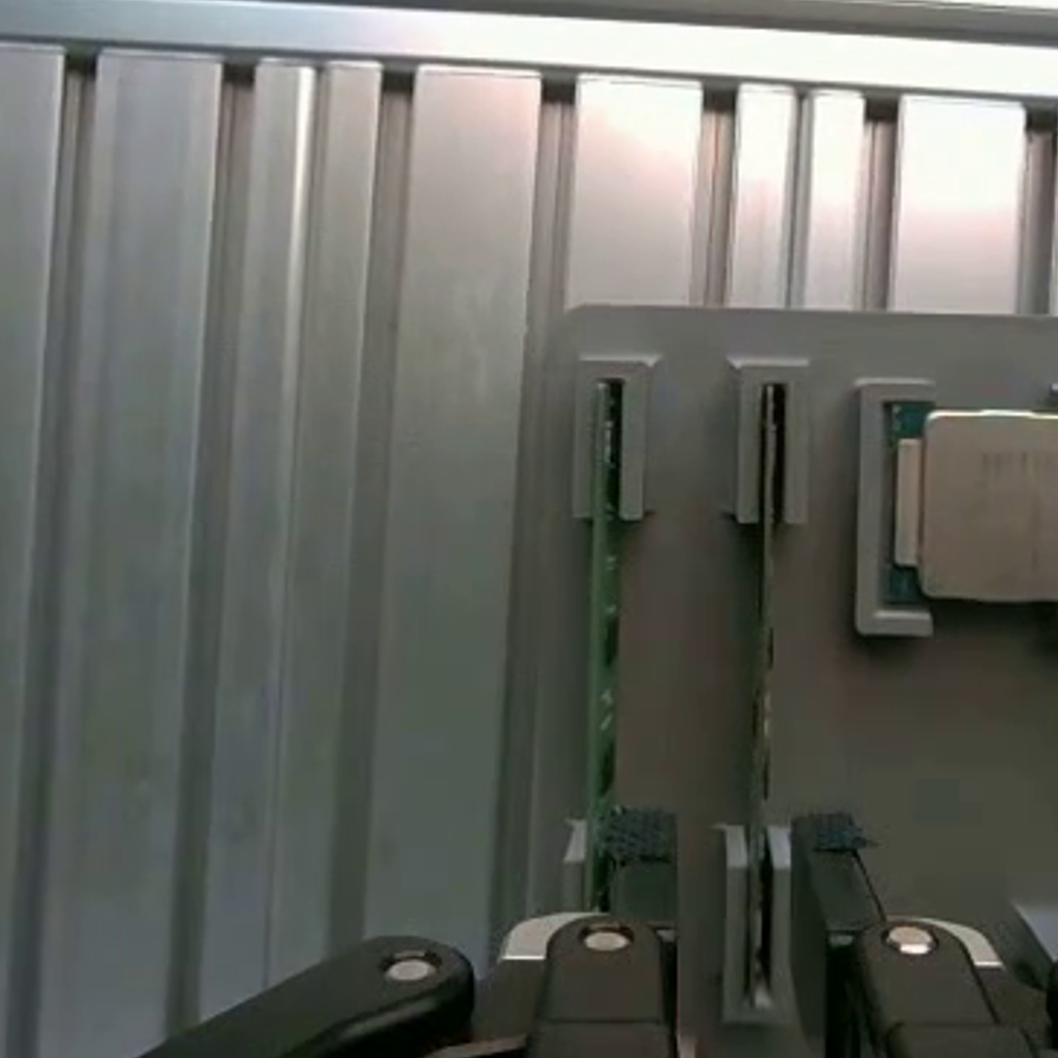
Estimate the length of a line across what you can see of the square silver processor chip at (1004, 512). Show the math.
True size ≈ 4.2 cm
Endpoints: (1004, 414), (1004, 600)
Size in the image = 600 - 414 = 186 px
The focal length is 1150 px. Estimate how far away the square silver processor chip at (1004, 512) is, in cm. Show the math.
Depth = focal length × true size / size in the image = 1150 × 4.2 / 186 = 26.0 cm
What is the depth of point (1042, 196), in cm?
28.5
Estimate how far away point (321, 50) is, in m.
0.28
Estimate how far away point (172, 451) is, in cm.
28.0
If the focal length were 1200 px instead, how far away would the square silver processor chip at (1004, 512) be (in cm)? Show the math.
Depth = focal length × true size / size in the image = 1200 × 4.2 / 186 = 27.1 cm
